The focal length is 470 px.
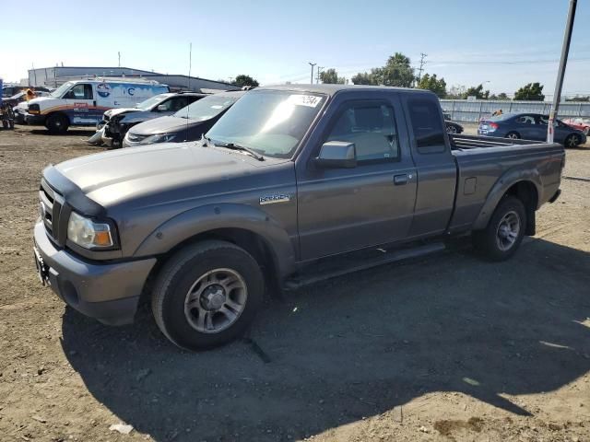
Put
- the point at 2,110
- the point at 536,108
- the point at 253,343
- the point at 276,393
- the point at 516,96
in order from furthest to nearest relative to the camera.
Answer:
the point at 516,96, the point at 536,108, the point at 2,110, the point at 253,343, the point at 276,393

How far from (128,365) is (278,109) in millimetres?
2421

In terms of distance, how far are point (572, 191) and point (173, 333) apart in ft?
33.0

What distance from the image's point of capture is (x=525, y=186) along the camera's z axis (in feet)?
19.0

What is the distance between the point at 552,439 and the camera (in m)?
2.79

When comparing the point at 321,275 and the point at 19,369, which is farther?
the point at 321,275

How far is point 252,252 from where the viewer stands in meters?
3.78

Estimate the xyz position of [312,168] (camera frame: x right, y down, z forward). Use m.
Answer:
(0.14, -0.41, 3.74)

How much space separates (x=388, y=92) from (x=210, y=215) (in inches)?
86.8

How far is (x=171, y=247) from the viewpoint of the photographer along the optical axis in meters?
3.14

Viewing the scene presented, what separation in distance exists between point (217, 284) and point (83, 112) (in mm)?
19366

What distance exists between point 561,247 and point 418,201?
3184 millimetres

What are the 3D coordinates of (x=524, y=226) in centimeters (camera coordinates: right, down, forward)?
(280, 7, 575)

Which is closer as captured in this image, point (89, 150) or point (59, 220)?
point (59, 220)

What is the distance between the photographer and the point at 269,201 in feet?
11.6

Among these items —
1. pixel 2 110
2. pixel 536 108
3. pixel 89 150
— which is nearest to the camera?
pixel 89 150

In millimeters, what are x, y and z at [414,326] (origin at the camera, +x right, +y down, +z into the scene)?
(1033, 913, 4074)

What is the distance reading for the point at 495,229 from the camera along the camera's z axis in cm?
546

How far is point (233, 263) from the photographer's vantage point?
3.39 metres

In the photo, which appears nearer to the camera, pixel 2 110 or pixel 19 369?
pixel 19 369

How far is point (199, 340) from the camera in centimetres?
339

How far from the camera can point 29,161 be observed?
11711 mm

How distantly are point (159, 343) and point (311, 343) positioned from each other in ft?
3.82
